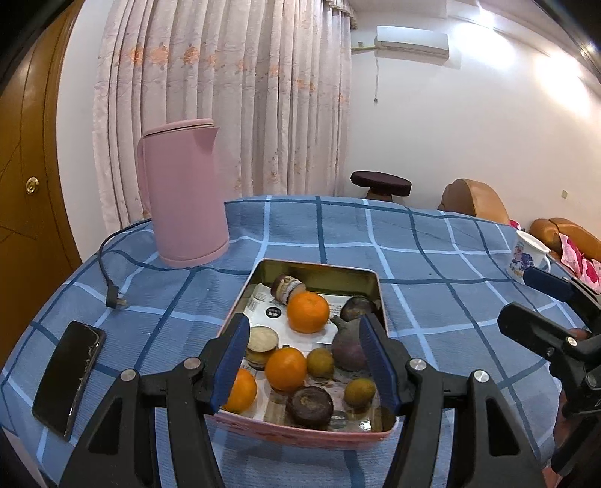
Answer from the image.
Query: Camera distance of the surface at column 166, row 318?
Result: About 24.2 cm.
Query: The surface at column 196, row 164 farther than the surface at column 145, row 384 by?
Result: About 22.7 cm.
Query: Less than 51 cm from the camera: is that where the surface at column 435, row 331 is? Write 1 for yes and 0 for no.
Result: 1
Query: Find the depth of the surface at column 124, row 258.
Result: About 31.5 cm.
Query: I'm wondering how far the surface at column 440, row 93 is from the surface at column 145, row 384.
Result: About 288.6 cm.
